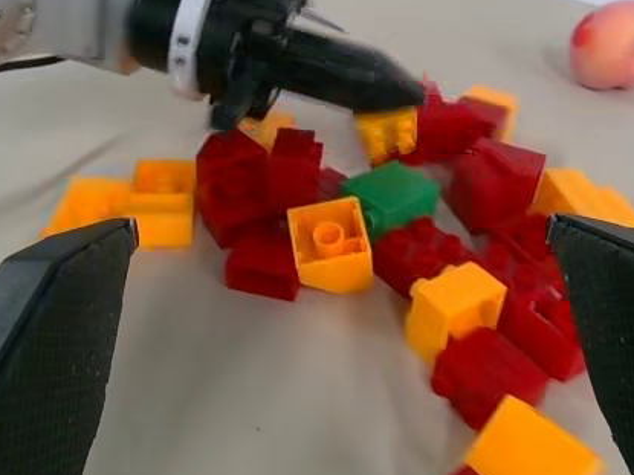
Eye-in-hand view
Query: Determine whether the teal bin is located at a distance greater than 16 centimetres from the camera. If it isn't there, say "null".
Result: null
